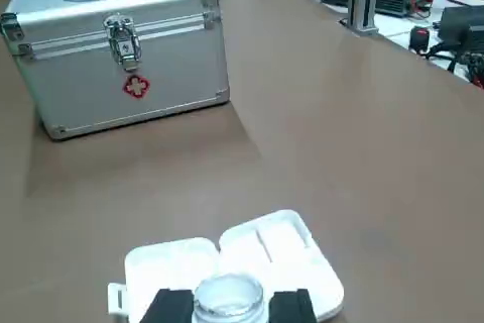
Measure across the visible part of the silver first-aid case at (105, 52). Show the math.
Physical size ≈ 24.1 cm
Endpoints: (18, 67), (222, 34)
Size in the image = √((222 - 18)² + (67 - 34)²) = 207 px
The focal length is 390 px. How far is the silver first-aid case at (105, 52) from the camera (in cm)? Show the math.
Depth = focal length · physical size / size in the image = 390 · 24.1 / 207 = 45.4 cm
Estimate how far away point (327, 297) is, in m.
0.282
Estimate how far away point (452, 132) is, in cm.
47.5
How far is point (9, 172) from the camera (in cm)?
46.7
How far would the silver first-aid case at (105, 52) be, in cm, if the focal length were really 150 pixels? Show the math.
Depth = focal length · physical size / size in the image = 150 · 24.1 / 207 = 17.5 cm
